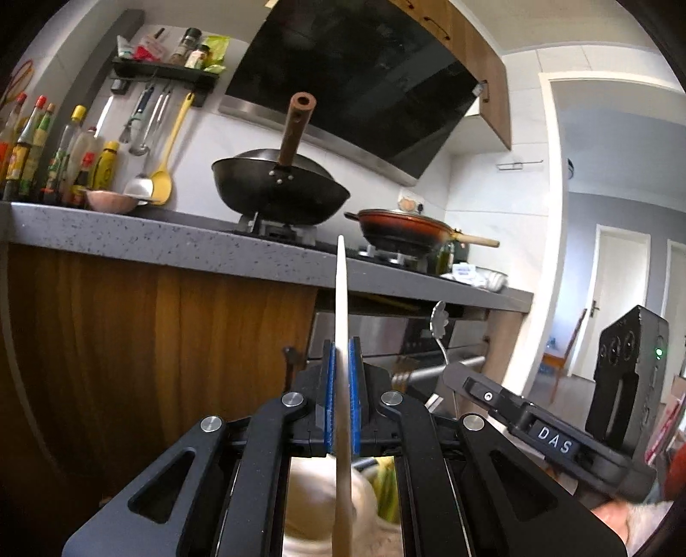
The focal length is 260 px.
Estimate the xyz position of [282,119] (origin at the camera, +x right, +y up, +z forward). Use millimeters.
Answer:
(-206, 559, 762)

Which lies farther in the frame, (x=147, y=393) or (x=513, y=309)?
(x=513, y=309)

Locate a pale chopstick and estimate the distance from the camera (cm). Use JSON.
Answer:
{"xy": [341, 291], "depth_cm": 16.0}

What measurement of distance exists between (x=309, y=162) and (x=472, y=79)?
0.935 m

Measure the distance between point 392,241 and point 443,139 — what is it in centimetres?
63.3

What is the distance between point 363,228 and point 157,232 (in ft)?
2.339

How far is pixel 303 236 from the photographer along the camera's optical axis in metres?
0.663

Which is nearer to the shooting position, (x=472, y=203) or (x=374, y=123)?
(x=374, y=123)

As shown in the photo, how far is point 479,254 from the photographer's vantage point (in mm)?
1222

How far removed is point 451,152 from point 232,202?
4.423ft

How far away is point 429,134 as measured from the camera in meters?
0.971

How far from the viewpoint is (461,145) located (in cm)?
123.3

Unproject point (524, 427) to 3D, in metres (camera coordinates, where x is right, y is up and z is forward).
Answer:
(0.094, -0.075, 0.097)

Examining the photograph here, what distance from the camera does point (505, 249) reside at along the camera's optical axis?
110.0cm

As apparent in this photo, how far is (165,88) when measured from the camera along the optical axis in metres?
0.517

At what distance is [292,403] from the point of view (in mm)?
80

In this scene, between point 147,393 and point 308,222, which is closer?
point 147,393

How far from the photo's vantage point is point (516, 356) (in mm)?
984
